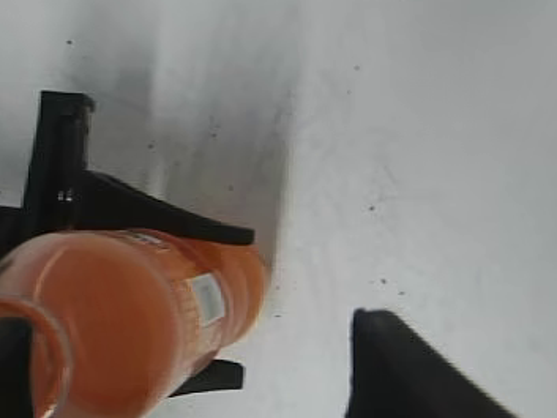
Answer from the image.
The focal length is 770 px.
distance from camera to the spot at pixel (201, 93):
39.3 cm.
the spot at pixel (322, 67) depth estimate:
38.1 cm.
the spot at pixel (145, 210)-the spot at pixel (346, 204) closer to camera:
The spot at pixel (145, 210).
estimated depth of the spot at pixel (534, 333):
37.2 cm.
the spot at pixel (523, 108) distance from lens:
36.7 cm.
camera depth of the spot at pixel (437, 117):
37.4 cm.
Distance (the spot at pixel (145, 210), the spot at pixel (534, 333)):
19.3 cm.
